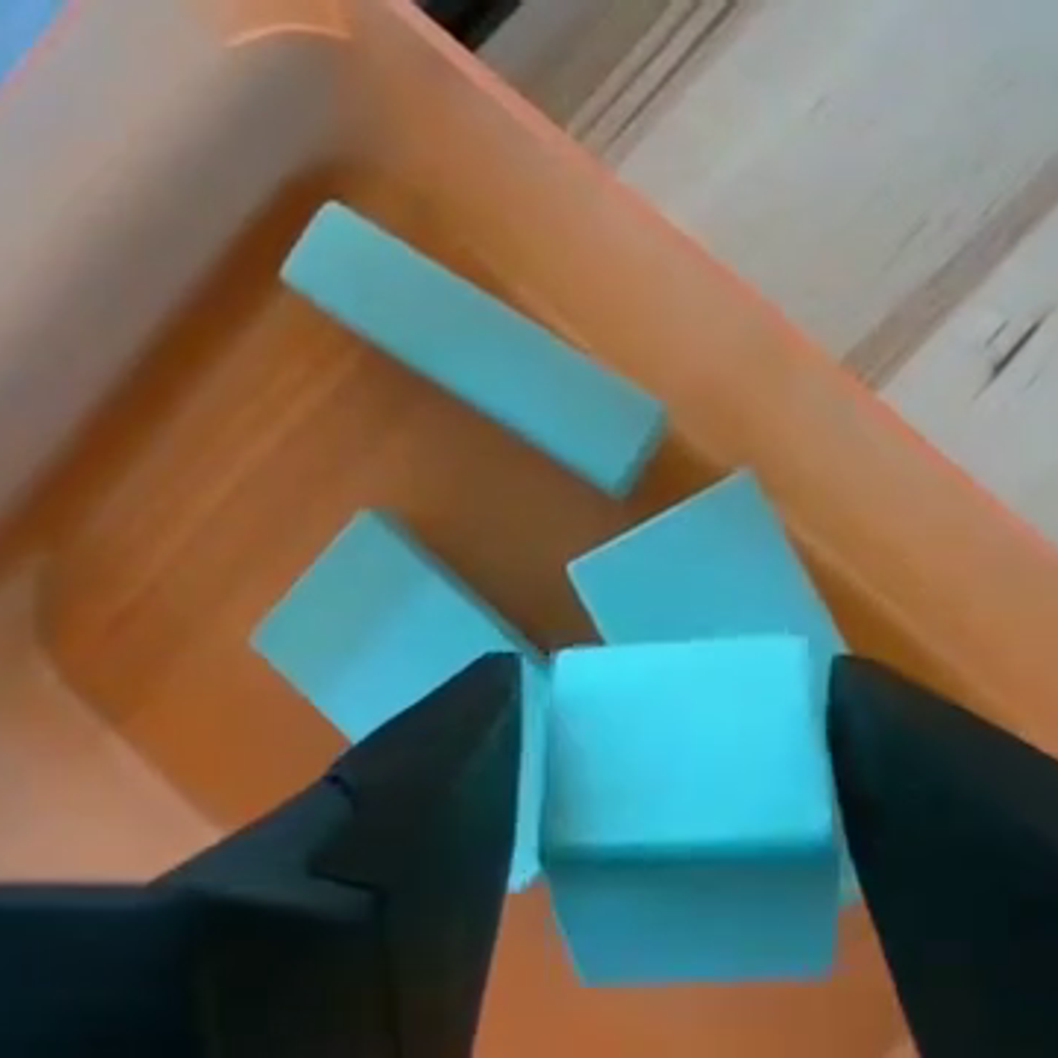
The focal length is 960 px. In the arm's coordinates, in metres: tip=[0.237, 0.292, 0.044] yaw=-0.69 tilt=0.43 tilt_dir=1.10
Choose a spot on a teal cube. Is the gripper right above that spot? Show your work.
Teal cube: pixel (683, 780)
Spot straight below the gripper: (691, 703)
Gap right in the image ≈ -0.001 m
Gap up in the image ≈ -0.006 m
Image right, in the arm's axes = (cos(yaw), sin(yaw)) = (cos(-0.69), sin(-0.69)) = (0.771, -0.637)
Image up, in the arm's axes = (-sin(yaw), cos(yaw)) = (0.637, 0.771)
Move = gap right * image right + gap up * image up = -0.001 * (0.771, -0.637) + (-0.006) * (0.637, 0.771) = (-0.005, -0.004) m
Target = tip + move = (0.237, 0.292) + (-0.005, -0.004) = (0.232, 0.288) m
Distance to move = sqrt((-0.005)^2 + (-0.004)^2) = 0.006 m
Lined up (within 0.02 m)? 0.006 < 0.02, so yes
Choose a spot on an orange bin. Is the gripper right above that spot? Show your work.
Orange bin: pixel (10, 383)
Spot straight below the gripper: (691, 703)
Gap right in the image ≈ -0.100 m
Gap up in the image ≈ 0.044 m
Image right, in the arm's axes = (cos(yaw), sin(yaw)) = (cos(-0.69), sin(-0.69)) = (0.771, -0.637)
Image up, in the arm's axes = (-sin(yaw), cos(yaw)) = (0.637, 0.771)
Move = gap right * image right + gap up * image up = -0.100 * (0.771, -0.637) + 0.044 * (0.637, 0.771) = (-0.049, 0.098) m
Target = tip + move = (0.237, 0.292) + (-0.049, 0.098) = (0.188, 0.390) m
Distance to move = sqrt((-0.049)^2 + 0.098^2) = 0.110 m
Lined up (within 0.02 m)? 0.110 >= 0.02, so no
